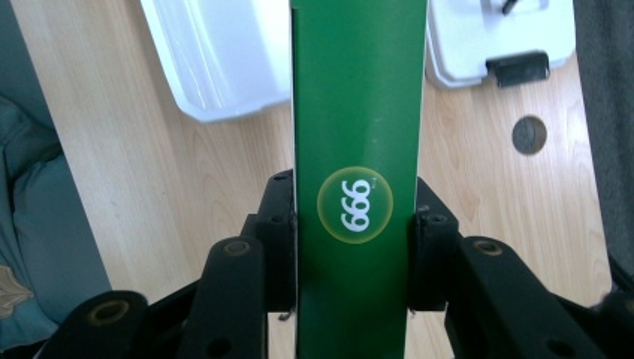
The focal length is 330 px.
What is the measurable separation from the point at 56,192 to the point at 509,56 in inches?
22.28

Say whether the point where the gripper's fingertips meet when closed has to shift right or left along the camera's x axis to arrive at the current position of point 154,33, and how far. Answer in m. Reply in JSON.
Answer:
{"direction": "left", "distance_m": 0.113}

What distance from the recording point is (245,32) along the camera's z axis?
0.336 m

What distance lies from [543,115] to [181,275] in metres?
0.467

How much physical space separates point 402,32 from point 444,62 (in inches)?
12.21

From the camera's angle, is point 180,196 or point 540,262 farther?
point 540,262

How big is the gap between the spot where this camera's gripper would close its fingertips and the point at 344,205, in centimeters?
3.3

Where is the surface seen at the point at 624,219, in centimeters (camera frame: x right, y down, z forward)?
(110.1, 13.8, 115.1)

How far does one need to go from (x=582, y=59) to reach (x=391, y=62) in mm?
1357

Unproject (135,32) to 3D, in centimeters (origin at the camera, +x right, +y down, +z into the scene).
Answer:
(-18.0, -14.8, 32.1)

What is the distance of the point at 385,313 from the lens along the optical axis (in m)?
0.085

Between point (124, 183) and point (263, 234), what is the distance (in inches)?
12.33

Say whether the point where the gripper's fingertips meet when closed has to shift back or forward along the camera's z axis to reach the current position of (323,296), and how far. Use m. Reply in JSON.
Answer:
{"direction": "back", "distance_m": 0.028}

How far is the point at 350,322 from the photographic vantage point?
0.280 ft

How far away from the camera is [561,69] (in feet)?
1.297

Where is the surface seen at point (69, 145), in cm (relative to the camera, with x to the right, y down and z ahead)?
(-24.5, -3.4, 32.0)

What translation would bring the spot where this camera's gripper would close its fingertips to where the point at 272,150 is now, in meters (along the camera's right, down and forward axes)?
(-0.055, -0.041, 0.240)

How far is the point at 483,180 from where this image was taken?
394 millimetres

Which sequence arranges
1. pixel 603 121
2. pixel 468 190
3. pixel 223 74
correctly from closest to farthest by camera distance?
pixel 223 74 < pixel 468 190 < pixel 603 121

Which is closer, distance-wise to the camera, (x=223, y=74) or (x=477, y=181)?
(x=223, y=74)

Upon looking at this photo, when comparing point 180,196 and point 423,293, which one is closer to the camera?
point 423,293

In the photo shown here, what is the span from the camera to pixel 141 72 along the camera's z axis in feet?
1.068

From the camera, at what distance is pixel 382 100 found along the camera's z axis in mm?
74

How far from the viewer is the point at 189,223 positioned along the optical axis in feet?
1.133

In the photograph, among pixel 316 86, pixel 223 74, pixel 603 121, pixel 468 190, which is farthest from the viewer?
pixel 603 121

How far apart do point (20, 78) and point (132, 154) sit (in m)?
0.226

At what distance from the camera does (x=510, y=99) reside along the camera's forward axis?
389mm
